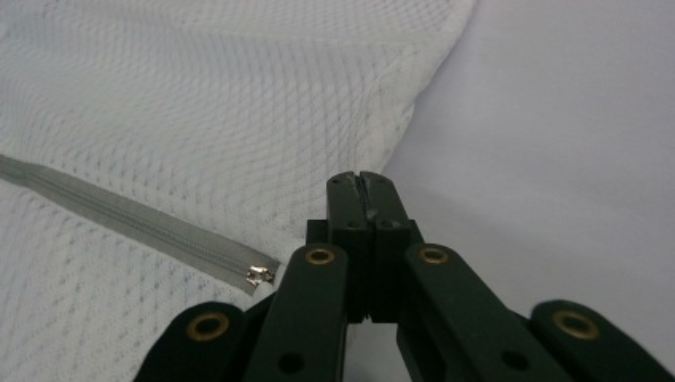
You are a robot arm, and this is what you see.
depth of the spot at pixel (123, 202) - 6 in
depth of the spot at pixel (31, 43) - 10 in
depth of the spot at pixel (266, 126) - 7 in
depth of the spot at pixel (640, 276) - 5 in
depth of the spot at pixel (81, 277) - 6 in
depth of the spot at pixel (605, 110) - 6 in
